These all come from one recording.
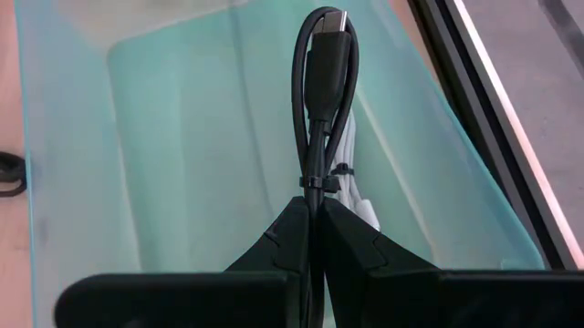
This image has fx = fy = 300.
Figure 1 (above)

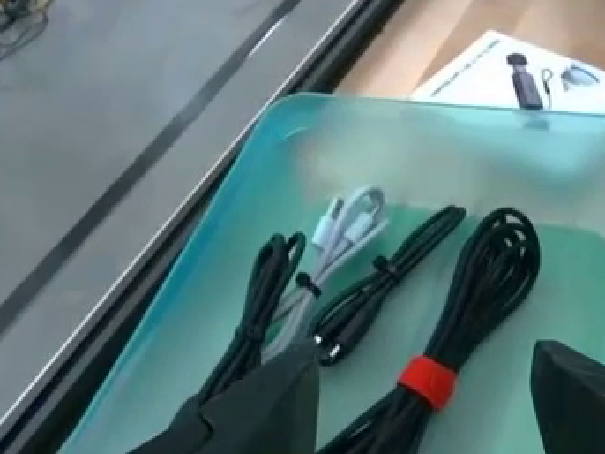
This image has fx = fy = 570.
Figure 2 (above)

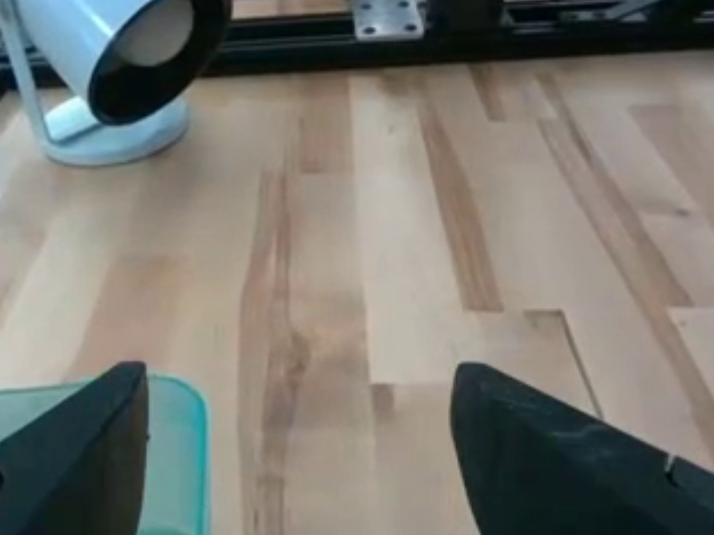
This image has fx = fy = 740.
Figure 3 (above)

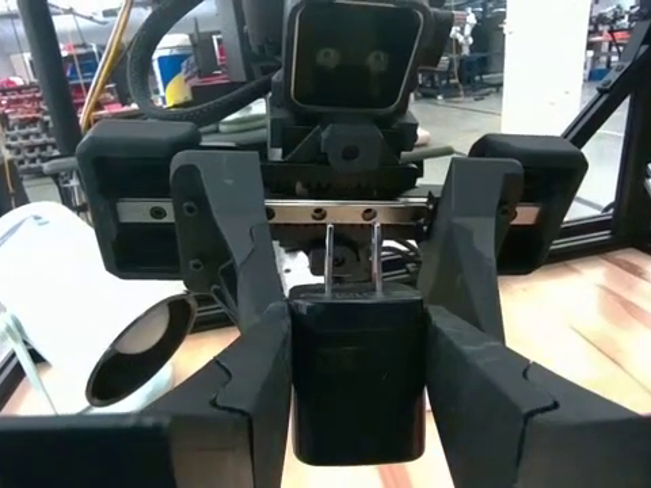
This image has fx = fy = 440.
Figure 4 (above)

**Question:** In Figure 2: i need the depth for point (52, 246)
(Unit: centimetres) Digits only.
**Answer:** 182.8

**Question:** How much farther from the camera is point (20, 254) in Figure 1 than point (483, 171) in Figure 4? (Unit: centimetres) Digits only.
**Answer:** 2.9

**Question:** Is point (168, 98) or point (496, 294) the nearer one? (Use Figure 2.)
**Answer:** point (496, 294)

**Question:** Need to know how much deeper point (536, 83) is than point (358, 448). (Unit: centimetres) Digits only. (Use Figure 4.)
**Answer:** 338.0

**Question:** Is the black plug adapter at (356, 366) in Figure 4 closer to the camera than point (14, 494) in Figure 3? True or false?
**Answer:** false

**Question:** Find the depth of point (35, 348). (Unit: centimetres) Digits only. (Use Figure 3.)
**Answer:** 33.7

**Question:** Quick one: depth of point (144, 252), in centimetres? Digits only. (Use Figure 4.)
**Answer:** 16.6

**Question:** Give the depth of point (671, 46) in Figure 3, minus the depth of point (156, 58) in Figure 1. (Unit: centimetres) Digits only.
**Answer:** 37.5

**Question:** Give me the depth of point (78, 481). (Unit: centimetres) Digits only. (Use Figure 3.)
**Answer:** 7.0

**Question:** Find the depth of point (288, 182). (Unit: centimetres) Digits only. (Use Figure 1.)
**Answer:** 18.4

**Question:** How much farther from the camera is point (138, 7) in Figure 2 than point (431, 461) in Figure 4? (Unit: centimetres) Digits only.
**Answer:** 237.5

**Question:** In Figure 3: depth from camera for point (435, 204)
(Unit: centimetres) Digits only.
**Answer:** 43.5

